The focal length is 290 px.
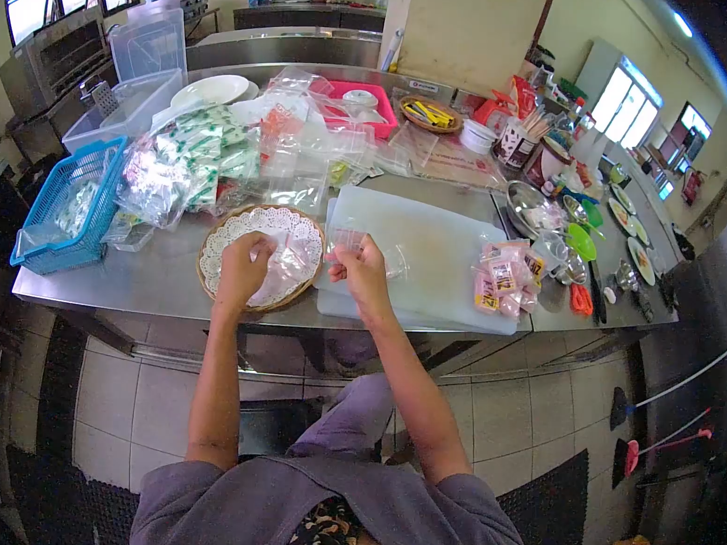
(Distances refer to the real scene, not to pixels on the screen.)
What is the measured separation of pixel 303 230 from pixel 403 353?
0.847 ft

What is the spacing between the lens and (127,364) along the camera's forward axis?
98.8 centimetres

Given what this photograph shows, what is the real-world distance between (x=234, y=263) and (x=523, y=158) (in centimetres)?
84.1

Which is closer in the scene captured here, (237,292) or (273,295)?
(237,292)

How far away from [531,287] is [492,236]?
0.123 meters

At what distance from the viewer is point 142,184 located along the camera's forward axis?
1.392 ft

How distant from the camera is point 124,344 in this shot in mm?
895

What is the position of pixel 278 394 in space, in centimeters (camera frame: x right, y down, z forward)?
(-33.2, 49.1, 105.3)

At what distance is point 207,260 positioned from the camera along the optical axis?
413mm

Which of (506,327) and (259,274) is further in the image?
(506,327)

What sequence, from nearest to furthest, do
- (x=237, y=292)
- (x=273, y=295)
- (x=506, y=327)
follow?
1. (x=237, y=292)
2. (x=273, y=295)
3. (x=506, y=327)

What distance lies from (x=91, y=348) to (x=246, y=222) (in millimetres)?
1405

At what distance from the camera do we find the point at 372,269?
349mm

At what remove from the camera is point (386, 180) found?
1.988 feet

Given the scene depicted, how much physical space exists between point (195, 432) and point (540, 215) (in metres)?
0.819

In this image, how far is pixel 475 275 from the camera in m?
0.467

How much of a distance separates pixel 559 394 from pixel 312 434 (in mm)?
1532

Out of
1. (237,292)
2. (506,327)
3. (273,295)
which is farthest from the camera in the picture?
(506,327)

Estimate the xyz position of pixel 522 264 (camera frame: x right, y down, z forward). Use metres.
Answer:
(0.278, -0.016, 0.448)

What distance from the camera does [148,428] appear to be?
887mm

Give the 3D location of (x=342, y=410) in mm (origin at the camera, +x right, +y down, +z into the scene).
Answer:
(-39, 299, 575)

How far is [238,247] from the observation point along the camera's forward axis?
1.131 feet

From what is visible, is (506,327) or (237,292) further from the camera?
(506,327)
